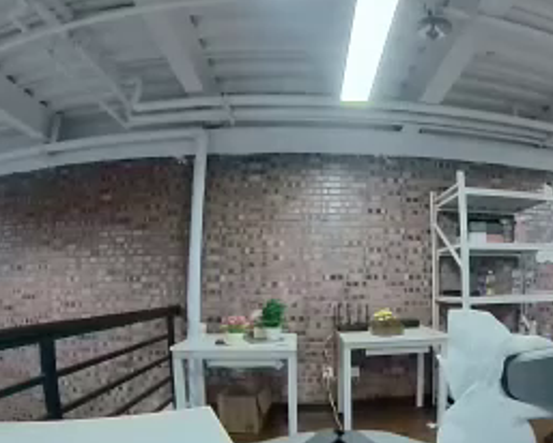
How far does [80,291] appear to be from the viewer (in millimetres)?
2977

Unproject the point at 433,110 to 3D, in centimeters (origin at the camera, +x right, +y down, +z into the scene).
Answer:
(128.1, -97.8, 251.4)

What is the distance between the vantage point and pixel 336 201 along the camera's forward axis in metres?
2.93

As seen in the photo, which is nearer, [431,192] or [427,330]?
[427,330]

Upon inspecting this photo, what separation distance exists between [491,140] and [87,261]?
421.1 cm

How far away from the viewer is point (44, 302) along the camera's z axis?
2.99m

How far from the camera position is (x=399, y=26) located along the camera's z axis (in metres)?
2.15

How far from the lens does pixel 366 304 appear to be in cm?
270.4

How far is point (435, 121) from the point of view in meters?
2.62

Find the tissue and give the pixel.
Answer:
(480, 396)

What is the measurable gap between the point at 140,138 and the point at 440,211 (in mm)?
2871

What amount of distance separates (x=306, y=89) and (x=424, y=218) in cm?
166.3

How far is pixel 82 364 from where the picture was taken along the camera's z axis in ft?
4.95

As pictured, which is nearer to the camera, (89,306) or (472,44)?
(472,44)

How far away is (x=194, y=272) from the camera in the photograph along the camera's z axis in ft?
9.08

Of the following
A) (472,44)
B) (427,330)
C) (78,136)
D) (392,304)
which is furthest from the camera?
(78,136)

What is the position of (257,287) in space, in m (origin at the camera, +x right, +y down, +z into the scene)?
(-0.178, 0.571, 2.833)

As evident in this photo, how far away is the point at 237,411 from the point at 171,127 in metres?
2.57
